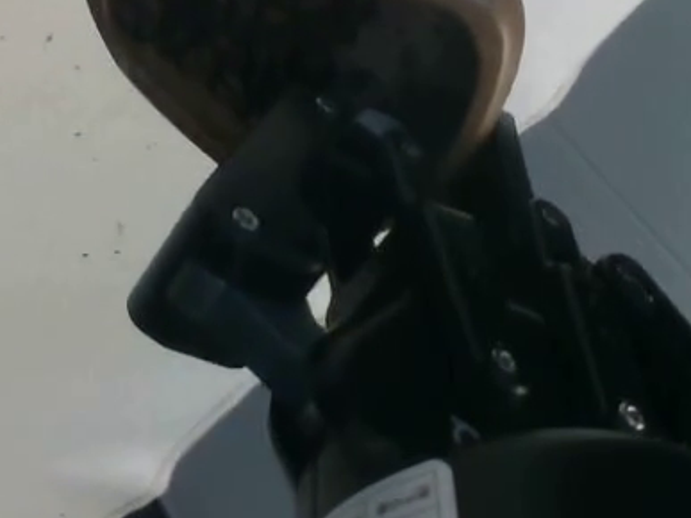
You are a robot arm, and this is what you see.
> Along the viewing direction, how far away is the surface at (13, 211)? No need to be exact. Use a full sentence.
Looking through the camera, the surface at (13, 211) is about 49 cm away.
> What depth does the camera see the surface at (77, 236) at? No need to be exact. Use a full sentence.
The photo places the surface at (77, 236) at a depth of 54 cm.
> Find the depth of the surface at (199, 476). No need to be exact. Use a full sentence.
The camera is separated from the surface at (199, 476) by 162 cm.
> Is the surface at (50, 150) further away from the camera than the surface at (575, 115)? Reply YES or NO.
NO
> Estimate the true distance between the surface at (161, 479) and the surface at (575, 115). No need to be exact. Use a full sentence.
The direct distance between the surface at (161, 479) and the surface at (575, 115) works out to 75 cm.
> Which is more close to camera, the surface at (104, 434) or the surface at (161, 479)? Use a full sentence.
Comparing the surface at (104, 434) with the surface at (161, 479), the nearer to the camera is the surface at (104, 434).
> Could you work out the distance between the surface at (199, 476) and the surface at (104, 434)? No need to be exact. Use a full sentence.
The straight-line distance between the surface at (199, 476) and the surface at (104, 434) is 90 cm.
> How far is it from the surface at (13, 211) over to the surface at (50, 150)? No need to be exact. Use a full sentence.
Measured point to point, the surface at (13, 211) and the surface at (50, 150) are 4 cm apart.
